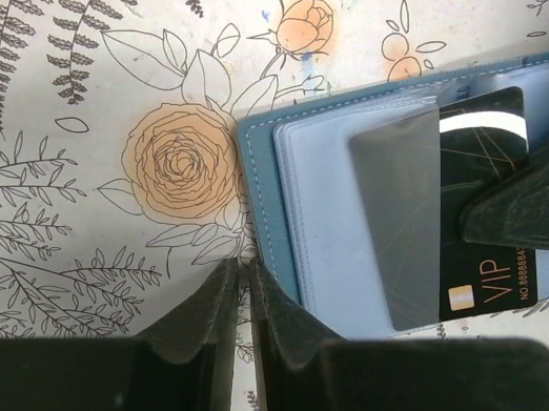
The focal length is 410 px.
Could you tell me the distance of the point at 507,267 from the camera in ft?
0.506

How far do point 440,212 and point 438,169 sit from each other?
0.016m

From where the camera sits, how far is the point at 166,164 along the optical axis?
5.18 inches

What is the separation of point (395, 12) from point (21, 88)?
117mm

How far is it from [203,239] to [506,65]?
12.3 centimetres

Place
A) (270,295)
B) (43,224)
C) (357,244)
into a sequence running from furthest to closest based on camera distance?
(357,244) → (43,224) → (270,295)

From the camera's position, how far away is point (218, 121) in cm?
13.2

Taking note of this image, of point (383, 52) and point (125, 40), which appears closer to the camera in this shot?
point (125, 40)

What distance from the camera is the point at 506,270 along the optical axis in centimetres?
15.5

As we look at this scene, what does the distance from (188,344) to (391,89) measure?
10.9 cm

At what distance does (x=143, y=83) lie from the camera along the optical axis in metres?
0.122

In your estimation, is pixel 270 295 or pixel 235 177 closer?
pixel 270 295

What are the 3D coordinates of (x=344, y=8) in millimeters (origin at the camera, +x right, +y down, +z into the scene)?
(22, -62, 132)

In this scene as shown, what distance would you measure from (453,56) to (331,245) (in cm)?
7.8

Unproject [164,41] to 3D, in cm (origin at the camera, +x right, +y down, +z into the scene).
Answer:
(-3.2, -4.8, 12.0)

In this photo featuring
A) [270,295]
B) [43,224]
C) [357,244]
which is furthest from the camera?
[357,244]

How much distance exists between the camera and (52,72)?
0.376ft

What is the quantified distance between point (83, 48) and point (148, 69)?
0.74 inches

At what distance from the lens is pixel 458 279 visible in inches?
6.14

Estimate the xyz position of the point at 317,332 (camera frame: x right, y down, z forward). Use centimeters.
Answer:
(0.8, 2.6, 8.2)

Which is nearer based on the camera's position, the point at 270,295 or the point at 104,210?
the point at 270,295

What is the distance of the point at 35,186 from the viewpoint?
4.82 inches

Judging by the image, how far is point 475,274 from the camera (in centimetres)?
15.5
